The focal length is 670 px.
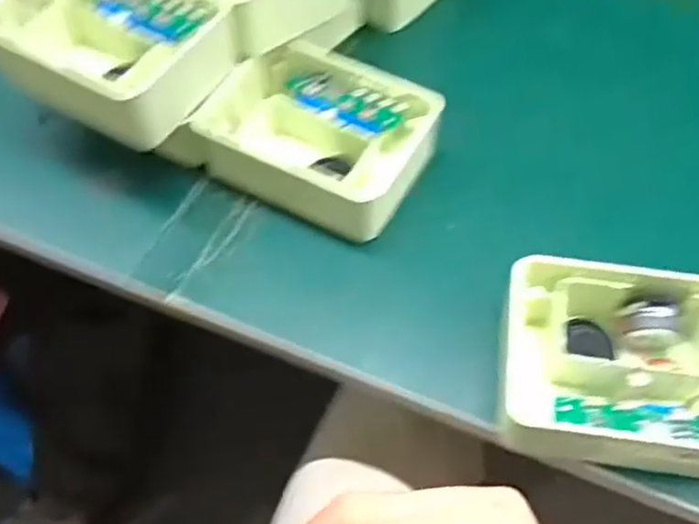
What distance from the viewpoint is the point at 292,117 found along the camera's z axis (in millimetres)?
491

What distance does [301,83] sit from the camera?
497mm

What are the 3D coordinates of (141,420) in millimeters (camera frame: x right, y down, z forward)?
(-287, 220, 932)

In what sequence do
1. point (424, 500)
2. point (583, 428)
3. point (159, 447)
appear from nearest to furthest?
point (424, 500) < point (583, 428) < point (159, 447)

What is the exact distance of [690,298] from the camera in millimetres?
391

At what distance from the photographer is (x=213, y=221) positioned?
1.559 ft

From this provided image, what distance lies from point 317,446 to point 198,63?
29.0cm

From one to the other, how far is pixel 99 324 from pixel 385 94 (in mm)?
502

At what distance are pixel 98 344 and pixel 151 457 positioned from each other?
23.4cm

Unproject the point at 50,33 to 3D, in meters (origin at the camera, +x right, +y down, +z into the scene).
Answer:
(-0.206, -0.157, 0.472)

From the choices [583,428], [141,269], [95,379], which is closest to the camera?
[583,428]

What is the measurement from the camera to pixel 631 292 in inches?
15.74

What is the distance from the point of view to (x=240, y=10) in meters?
0.452

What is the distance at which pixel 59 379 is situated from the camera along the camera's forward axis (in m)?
0.824

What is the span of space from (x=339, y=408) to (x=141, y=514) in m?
0.641

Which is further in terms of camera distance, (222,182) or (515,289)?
(222,182)

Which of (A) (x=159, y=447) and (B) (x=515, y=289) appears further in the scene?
(A) (x=159, y=447)

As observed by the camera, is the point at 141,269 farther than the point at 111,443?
No

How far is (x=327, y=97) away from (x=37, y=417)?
58.3cm

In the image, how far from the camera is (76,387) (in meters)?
0.847

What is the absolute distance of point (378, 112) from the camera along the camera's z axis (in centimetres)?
48.0

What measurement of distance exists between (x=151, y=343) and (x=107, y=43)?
0.461 m

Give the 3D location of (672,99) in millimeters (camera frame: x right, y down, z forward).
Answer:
(297, -149, 620)
